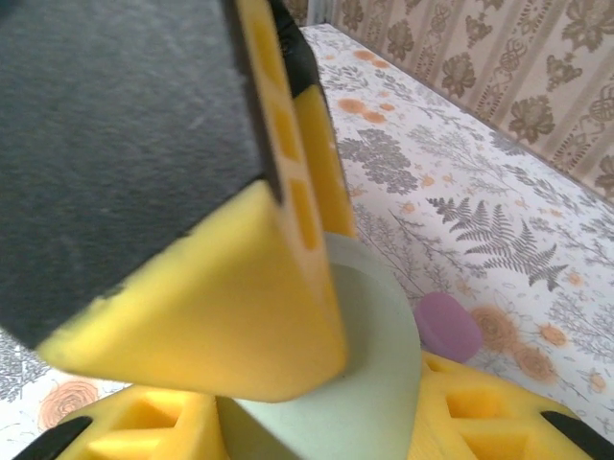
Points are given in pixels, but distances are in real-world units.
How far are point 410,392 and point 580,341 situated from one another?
351 millimetres

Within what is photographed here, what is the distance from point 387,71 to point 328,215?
60.9 cm

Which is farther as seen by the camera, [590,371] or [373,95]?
[373,95]

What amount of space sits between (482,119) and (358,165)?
26.9 cm

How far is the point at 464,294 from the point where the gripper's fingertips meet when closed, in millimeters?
299

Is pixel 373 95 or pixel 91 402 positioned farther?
pixel 373 95

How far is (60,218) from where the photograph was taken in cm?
4.2

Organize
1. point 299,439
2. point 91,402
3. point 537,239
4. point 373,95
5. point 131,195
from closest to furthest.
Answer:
1. point 131,195
2. point 299,439
3. point 91,402
4. point 537,239
5. point 373,95

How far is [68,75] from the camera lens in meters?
0.04

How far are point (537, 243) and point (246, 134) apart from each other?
447 mm

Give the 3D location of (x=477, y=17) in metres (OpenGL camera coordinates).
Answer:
(0.249, 0.316, -0.552)

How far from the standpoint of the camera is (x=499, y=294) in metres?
0.36

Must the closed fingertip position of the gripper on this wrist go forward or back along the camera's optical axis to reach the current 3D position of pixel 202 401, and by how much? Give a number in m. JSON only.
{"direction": "back", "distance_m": 0.025}

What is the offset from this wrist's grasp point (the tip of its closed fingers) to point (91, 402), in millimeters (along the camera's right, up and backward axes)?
(-157, -88, -170)

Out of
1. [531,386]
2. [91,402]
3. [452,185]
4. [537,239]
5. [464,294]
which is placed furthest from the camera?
[452,185]

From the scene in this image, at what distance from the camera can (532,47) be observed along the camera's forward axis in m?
0.50

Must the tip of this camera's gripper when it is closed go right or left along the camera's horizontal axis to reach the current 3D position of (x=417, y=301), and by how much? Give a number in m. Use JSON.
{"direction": "right", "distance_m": 0.098}

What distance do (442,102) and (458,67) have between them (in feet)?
0.24

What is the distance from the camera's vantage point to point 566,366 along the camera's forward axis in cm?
31.4

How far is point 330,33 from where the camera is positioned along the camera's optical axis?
2.408 ft

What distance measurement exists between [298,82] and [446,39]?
0.62 m

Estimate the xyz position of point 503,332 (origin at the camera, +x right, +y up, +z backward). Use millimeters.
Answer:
(172, -91, -330)

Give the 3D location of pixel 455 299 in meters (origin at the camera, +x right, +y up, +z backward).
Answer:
(0.136, -0.065, -0.349)

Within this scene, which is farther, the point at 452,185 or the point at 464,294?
the point at 452,185

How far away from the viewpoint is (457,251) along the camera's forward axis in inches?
15.27

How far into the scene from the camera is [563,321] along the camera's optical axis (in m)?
0.34

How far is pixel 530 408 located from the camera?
2.48 inches
